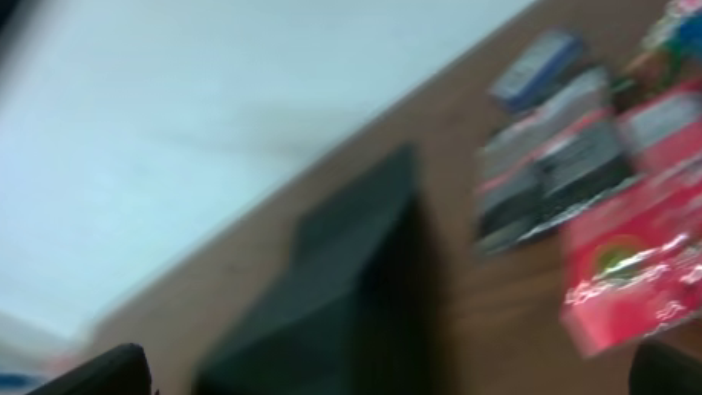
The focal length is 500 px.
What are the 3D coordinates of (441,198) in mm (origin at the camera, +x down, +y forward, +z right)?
(1, 432, 80)

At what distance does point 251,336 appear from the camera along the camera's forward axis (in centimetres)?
40.8

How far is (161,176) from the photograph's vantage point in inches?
29.39

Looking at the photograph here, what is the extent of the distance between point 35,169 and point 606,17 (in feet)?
2.56

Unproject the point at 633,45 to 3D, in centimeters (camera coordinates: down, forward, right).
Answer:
(-11.7, 36.7, 21.8)

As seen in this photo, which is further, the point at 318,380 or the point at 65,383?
the point at 318,380

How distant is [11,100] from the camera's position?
69.1 centimetres

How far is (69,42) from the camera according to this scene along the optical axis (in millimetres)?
620

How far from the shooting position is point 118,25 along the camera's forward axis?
0.60 m

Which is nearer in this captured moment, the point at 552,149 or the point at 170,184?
the point at 552,149

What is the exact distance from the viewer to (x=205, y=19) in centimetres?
57.7

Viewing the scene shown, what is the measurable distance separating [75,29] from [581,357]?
63.8 centimetres

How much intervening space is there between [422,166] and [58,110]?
515 millimetres

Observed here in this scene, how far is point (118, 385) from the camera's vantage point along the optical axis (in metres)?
0.09

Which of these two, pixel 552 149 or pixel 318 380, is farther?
pixel 318 380

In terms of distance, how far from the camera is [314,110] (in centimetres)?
64.4

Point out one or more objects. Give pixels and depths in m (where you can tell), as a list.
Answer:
- snacks [663, 233]: 0.230 m
- container [341, 326]

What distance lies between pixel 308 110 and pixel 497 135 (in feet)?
0.97
